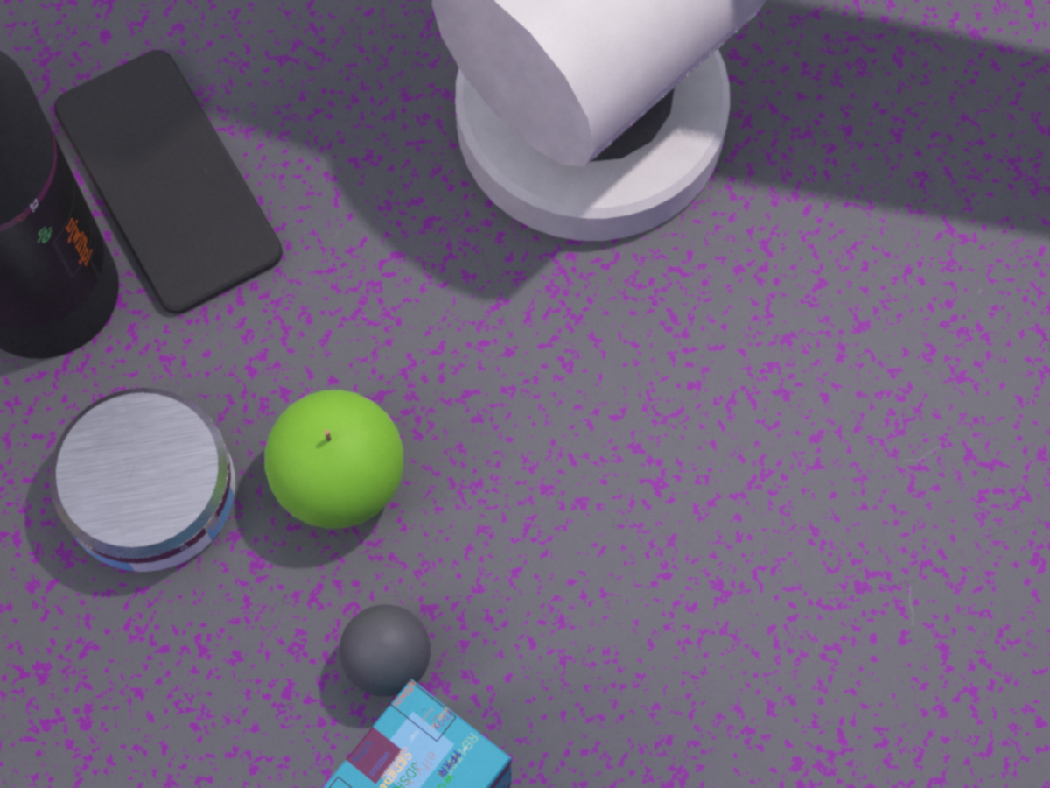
Which of the ball at <384, 650> and the spot at <84, 81> is at the front, depth-wise? Use a full sentence. Between the spot at <84, 81> and the ball at <384, 650>, the nearer to the camera turns out to be the ball at <384, 650>.
Work out how far the can at <143, 480> is from the camera's viewpoint. I need it in centimeters. Round it. Use a full sentence. The can at <143, 480> has a depth from the camera of 91 centimetres.
Estimate the camera's range to the phone at <168, 181>. I need it in centimeters. Round it. Use a full sentence. From the lens, the phone at <168, 181> is about 100 centimetres away.
